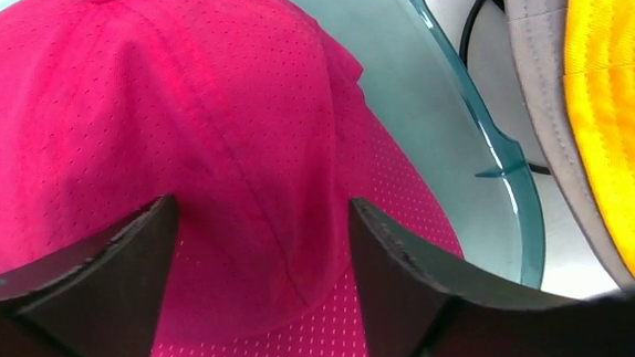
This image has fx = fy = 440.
Which side of the fingers is the yellow hat on, and how far over (cm)?
Answer: 10.9 right
Checking: how far is the yellow hat from my camera right now (cm)?
Answer: 14.0
